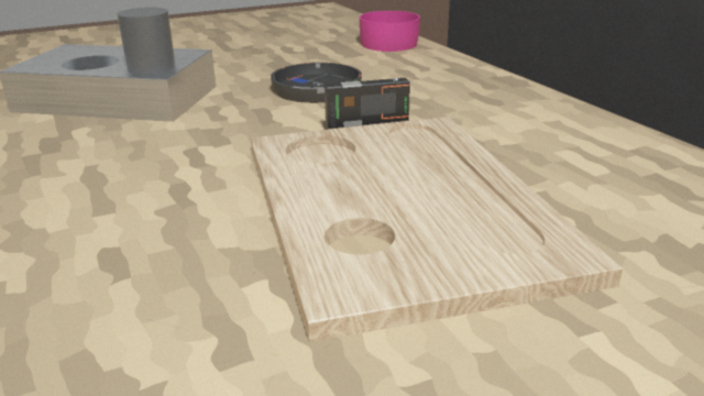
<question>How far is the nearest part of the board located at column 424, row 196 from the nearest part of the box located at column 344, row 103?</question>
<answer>~0.8 cm</answer>
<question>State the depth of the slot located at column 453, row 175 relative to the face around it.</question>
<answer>~0.3 cm</answer>
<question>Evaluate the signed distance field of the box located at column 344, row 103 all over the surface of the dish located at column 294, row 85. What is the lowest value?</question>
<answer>~5.9 cm</answer>
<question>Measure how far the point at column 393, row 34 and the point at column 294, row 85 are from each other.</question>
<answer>~14.3 cm</answer>
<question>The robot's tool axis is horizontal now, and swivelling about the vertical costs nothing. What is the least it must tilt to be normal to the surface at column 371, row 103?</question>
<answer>~0 degrees</answer>
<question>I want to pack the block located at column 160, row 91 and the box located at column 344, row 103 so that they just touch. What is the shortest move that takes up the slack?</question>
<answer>~11.2 cm</answer>
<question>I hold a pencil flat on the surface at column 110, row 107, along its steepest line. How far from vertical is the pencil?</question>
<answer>~0 degrees</answer>
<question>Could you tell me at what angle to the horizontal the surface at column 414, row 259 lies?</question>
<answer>~0 degrees</answer>
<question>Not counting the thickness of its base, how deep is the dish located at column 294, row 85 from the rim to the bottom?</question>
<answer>~0.9 cm</answer>
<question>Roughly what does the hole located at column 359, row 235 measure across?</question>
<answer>~3.3 cm</answer>
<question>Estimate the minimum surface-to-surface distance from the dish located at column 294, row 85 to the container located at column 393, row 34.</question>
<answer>~9.2 cm</answer>
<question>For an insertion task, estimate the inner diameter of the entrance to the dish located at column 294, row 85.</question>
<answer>~6.8 cm</answer>
